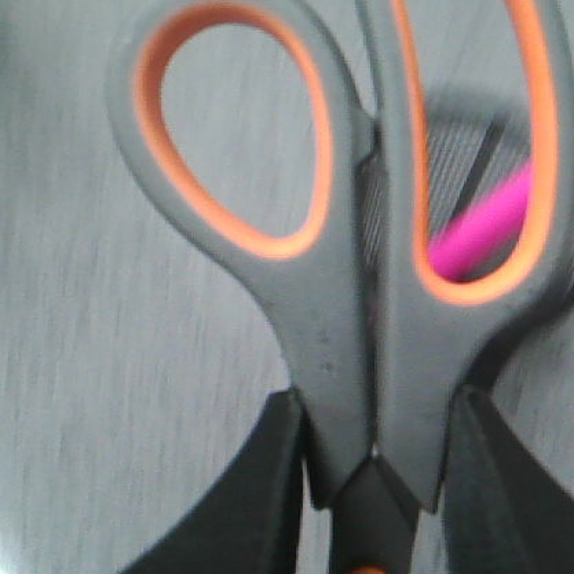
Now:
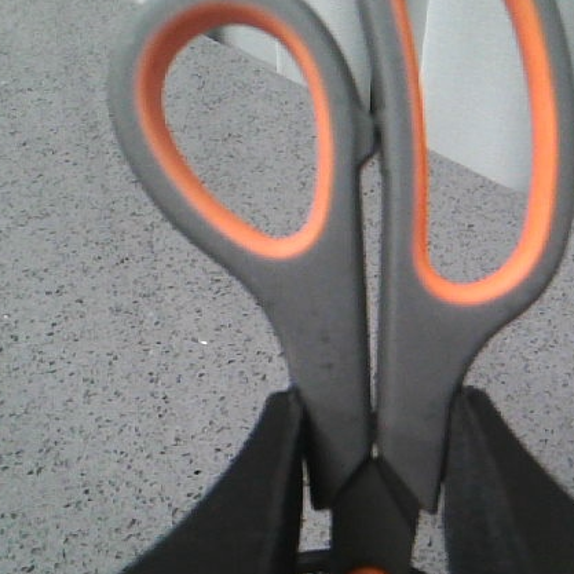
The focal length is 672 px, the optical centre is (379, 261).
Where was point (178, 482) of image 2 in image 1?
hidden
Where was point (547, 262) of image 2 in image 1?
moved
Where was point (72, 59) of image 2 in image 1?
out of view
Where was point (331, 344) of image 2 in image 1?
moved
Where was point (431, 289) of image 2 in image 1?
moved
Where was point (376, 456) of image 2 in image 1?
moved
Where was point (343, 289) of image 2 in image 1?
moved
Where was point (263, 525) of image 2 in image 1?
on the gripper
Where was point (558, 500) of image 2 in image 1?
on the gripper
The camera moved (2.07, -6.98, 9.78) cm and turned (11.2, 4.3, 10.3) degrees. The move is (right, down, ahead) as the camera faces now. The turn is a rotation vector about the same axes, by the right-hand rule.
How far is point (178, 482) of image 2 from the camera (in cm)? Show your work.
Same point in image 1: hidden, so can't triangulate
Estimated depth: about 26.1 cm
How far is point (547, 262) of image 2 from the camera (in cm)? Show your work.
Same point in image 1: it moved, so can't triangulate
Estimated depth: about 11.3 cm
